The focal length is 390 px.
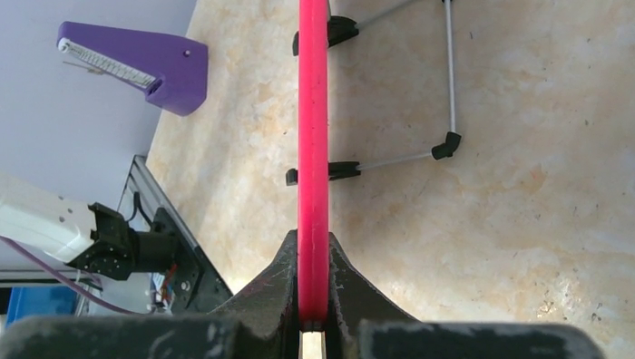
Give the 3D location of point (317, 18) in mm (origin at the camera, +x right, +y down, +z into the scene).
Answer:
(0, -40, 97)

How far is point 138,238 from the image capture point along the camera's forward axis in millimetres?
574

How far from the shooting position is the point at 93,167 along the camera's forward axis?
2.632 ft

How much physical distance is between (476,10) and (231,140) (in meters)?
0.359

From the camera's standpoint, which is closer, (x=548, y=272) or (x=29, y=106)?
(x=548, y=272)

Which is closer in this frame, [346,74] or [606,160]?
[606,160]

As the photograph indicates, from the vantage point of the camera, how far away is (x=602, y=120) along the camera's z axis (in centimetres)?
23.2

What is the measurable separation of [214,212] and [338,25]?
0.308 meters

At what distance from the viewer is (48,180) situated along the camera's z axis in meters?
0.765

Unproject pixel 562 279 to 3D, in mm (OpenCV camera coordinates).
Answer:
(151, 62, 234)

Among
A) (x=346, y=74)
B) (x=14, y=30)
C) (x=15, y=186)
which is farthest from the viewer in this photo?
(x=14, y=30)

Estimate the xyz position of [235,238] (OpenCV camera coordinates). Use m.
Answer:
(-0.106, 0.077, 0.510)

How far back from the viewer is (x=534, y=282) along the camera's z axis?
0.807ft

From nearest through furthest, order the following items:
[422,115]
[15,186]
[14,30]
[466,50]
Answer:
[466,50] → [422,115] → [15,186] → [14,30]

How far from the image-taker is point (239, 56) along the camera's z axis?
57.6 centimetres

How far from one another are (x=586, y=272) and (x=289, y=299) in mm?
219

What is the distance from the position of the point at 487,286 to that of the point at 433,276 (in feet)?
0.141

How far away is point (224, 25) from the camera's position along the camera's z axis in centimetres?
62.8

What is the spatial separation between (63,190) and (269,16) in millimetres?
566

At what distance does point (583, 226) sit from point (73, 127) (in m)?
0.823

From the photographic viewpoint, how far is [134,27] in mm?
739

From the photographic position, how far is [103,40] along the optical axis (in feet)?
1.838

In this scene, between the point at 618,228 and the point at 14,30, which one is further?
the point at 14,30
